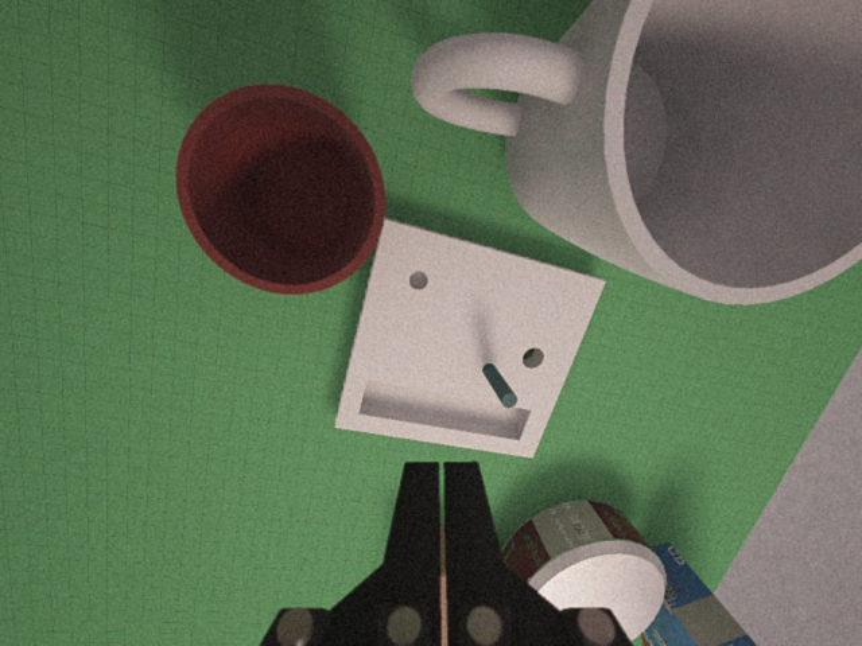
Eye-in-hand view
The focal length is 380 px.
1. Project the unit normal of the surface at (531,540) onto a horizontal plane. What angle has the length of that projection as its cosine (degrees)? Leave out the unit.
0
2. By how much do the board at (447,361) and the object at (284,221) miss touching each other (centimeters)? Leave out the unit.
0.6
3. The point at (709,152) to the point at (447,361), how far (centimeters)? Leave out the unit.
12.6
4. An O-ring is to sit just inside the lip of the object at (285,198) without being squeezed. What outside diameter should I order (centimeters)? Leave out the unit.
4.9
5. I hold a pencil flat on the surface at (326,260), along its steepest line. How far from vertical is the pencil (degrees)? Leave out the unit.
10
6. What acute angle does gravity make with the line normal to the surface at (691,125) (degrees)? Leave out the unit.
82
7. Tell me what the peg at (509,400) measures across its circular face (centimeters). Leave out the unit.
0.6
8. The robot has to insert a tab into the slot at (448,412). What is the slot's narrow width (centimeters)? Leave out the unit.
1.7
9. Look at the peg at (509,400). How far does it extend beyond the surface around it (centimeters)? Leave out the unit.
2.8
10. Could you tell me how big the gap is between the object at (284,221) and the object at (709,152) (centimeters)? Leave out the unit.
1.7
